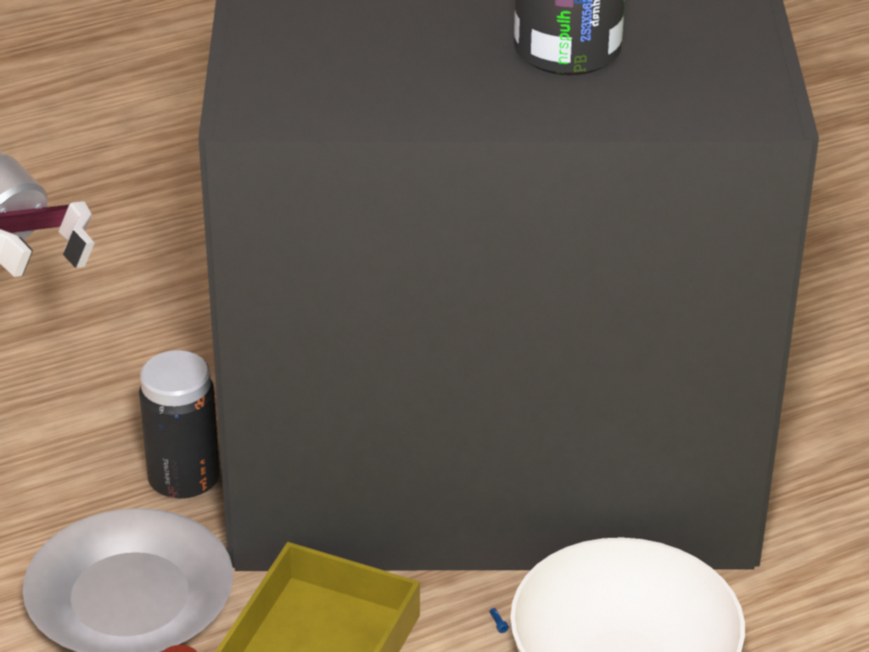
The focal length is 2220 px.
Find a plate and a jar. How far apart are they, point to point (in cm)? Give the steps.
Plate: pixel (127, 581), depth: about 174.7 cm
Jar: pixel (179, 424), depth: about 177.0 cm
Difference across the image: about 12.8 cm
Depth difference = 177.0 - 174.7 = 2.3 cm
Distance = sqrt(difference across the image^2 + depth difference^2) = sqrt(12.8^2 + 2.3^2) = 13.0 cm
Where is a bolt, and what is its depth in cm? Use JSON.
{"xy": [499, 621], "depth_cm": 171.2}
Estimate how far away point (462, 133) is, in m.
1.517
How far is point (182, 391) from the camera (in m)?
1.755
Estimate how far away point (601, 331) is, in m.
1.615
